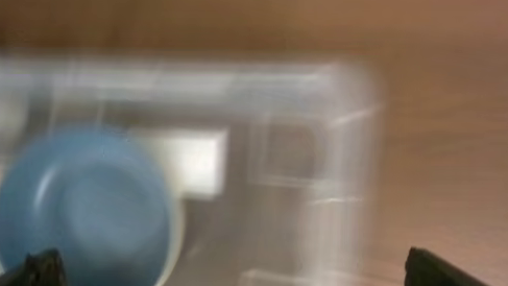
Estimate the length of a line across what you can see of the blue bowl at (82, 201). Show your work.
Physical size ≈ 20.5 cm
Edges: (16, 159), (159, 282)
Apparent size = sqrt((159 - 16)^2 + (282 - 159)^2) = 189 px
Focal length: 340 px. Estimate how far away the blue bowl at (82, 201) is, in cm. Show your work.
Depth = focal length * physical size / apparent size = 340 * 20.5 / 189 = 36.9 cm
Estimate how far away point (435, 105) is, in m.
0.327
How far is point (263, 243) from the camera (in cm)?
36.6
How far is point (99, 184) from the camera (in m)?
0.390
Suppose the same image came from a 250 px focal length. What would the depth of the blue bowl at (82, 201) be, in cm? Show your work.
Depth = focal length * physical size / apparent size = 250 * 20.5 / 189 = 27.1 cm
